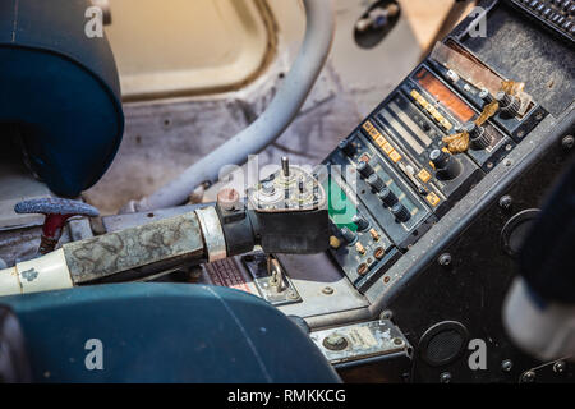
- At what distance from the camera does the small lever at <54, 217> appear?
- 44.6 inches.
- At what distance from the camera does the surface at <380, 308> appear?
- 46.6 inches.
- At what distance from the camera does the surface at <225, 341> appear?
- 36.6 inches.
